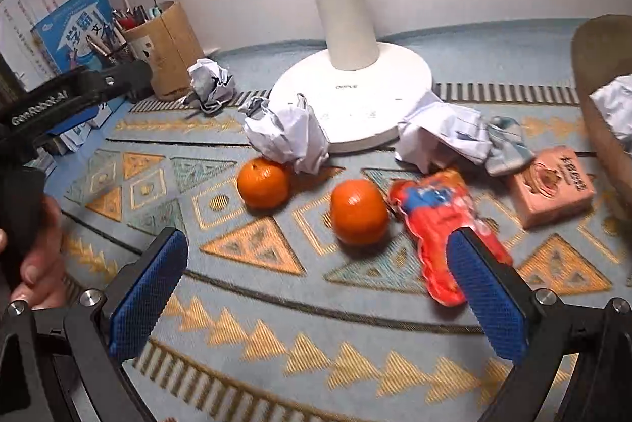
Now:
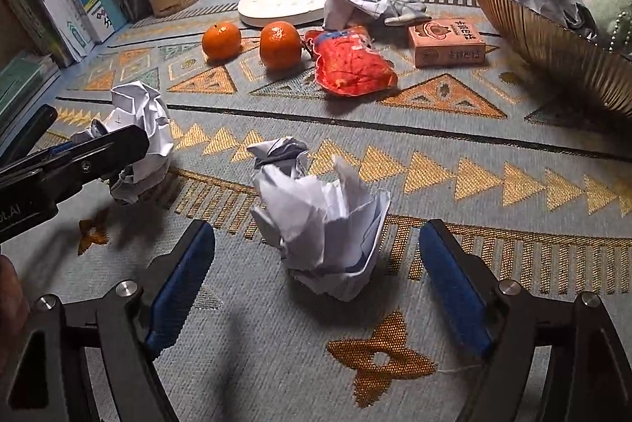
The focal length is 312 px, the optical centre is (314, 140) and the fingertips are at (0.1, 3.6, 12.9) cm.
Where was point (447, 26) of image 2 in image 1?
[554, 168]
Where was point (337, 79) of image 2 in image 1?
[450, 281]
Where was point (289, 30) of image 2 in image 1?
[371, 193]
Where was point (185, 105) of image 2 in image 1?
[236, 285]
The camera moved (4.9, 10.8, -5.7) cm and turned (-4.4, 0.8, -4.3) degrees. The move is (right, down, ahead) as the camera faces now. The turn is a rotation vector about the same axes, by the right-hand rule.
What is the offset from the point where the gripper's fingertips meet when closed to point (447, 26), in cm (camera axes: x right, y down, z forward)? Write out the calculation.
Same point in image 1: (554, 168)
Lens distortion: too large to triangulate
Depth by eye ≈ 21.8 cm
Right of the camera ≈ 10.4 cm
Down from the camera ≈ -9.0 cm
Offset = (right, down, depth) - fingertips = (10.4, -9.0, 21.8) - (0.1, 3.6, 12.9) = (10.3, -12.6, 8.9) cm
If I closed now, would that point be between the fingertips? no
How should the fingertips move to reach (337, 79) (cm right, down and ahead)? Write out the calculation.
Same point in image 1: (450, 281)
Lens distortion: too large to triangulate
Depth by eye ≈ 20.2 cm
Right of the camera = (x - centre x) × depth / focal length = (337 - 314) × 20.2 / 312 = 1.5 cm
Down from the camera = (y - centre y) × depth / focal length = (79 - 140) × 20.2 / 312 = -3.9 cm
Offset = (right, down, depth) - fingertips = (1.5, -3.9, 20.2) - (0.1, 3.6, 12.9) = (1.4, -7.5, 7.3) cm
If I closed now, would that point be between the fingertips? no
